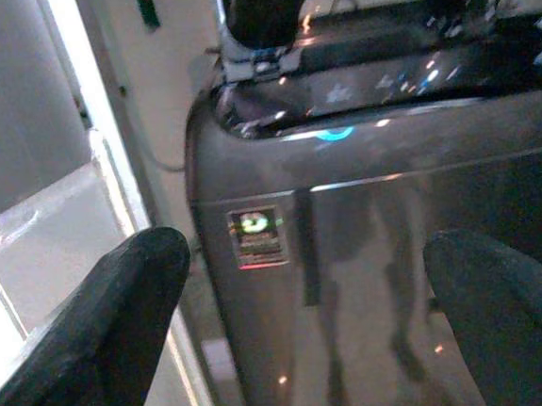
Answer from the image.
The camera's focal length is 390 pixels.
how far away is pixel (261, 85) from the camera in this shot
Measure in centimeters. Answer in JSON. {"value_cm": 64.4}
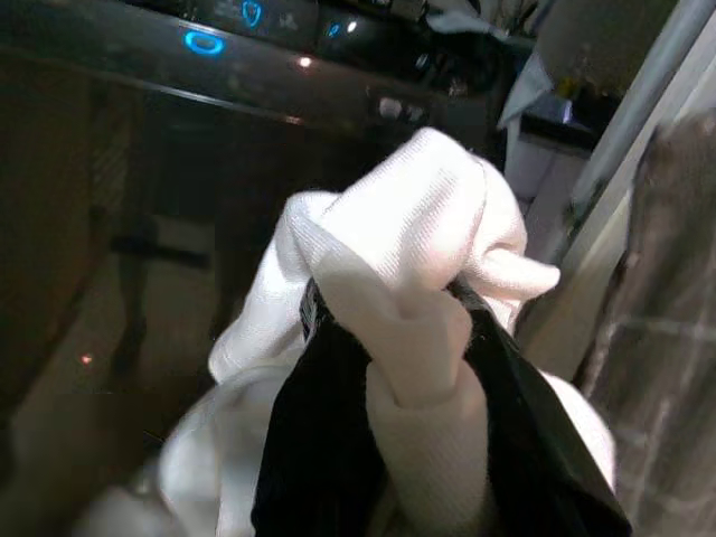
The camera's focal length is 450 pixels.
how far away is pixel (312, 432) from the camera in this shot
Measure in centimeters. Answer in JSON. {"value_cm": 6.1}
